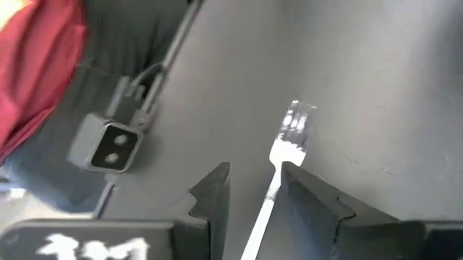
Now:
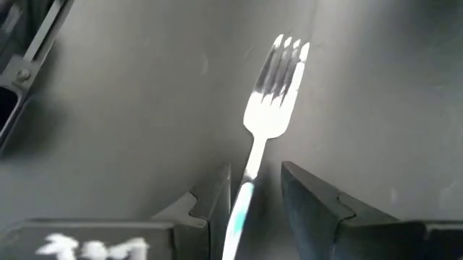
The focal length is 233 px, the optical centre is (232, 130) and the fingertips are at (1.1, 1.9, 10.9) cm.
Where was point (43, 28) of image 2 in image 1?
[151, 92]
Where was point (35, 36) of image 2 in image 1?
[146, 97]
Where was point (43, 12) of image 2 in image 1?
[151, 83]
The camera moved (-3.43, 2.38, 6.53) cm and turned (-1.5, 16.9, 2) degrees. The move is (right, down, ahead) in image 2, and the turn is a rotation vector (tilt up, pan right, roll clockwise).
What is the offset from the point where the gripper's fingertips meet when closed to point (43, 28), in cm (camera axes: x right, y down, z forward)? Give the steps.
Match in image 1: (151, 92)
Lens distortion: small
With the camera's turn undone = (151, 92) rotated by (1.5, -16.9, -2) degrees = (60, 83)
Shift in y = 83 - 28 = 55 px
Pixels from centre = 83 - 130 = -47 px
Depth = (focal length * move down - pixels from centre * move ahead) / shift = (233 * 2.38 - (-47) * 6.53) / 55 = (554.54 - (-306.91)) / 55 = 861.45 / 55 = 15.7 cm
Right of the camera ~ -13.0 cm
Down from the camera ~ -7.0 cm
From the fingertips = (right, down, depth) - fingertips = (-13.0, -7.0, 15.7) - (1.1, 1.9, 10.9) = (-14.1, -8.9, 4.8) cm
Between the fingers? no
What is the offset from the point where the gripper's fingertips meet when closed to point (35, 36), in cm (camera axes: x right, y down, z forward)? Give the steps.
Match in image 1: (146, 97)
Lens distortion: small
With the camera's turn undone = (146, 97) rotated by (1.5, -16.9, -2) degrees = (53, 89)
Shift in y = 89 - 36 = 53 px
Pixels from centre = 89 - 130 = -41 px
Depth = (focal length * move down - pixels from centre * move ahead) / shift = (233 * 2.38 - (-41) * 6.53) / 53 = (554.54 - (-267.73)) / 53 = 822.27 / 53 = 15.5 cm
Right of the camera ~ -13.4 cm
Down from the camera ~ -6.4 cm
From the fingertips = (right, down, depth) - fingertips = (-13.4, -6.4, 15.5) - (1.1, 1.9, 10.9) = (-14.5, -8.3, 4.6) cm
Between the fingers? no
